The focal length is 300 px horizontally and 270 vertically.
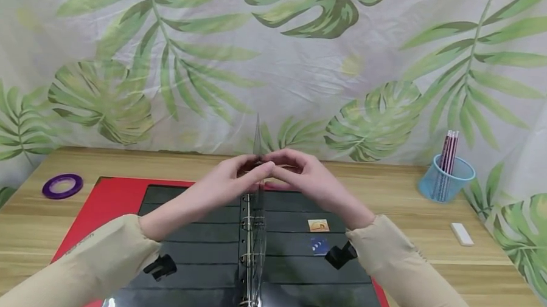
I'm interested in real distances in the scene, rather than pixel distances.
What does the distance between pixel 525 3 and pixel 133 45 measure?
72.6 centimetres

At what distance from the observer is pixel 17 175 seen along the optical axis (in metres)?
0.65

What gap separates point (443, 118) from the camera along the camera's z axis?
708 mm

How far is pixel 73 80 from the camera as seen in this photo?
0.58 m

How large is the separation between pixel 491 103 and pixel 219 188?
64.2 cm

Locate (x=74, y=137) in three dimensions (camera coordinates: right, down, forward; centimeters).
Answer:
(-47.8, -4.4, 70.6)

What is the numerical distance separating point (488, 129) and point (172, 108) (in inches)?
28.31

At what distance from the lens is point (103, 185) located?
61.3 centimetres

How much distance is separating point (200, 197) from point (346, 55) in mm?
421

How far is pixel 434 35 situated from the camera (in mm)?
602

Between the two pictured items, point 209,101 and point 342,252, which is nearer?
point 342,252

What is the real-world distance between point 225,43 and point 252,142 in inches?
10.85

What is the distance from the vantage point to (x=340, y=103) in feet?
2.17

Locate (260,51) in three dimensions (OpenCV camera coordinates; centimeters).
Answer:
(-2.6, -22.5, 56.8)

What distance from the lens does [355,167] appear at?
0.84 metres

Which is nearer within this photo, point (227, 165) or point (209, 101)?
point (227, 165)

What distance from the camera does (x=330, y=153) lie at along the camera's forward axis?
2.503ft

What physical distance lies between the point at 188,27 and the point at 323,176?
382mm

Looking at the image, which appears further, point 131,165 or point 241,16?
point 131,165

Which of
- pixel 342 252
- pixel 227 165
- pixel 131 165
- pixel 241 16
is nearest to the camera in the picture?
pixel 227 165

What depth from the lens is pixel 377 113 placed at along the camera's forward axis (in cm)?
70.1

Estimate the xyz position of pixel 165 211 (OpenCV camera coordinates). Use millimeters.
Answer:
(-120, 71, 334)

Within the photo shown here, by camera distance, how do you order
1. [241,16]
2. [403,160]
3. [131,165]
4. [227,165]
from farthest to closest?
[403,160], [131,165], [241,16], [227,165]
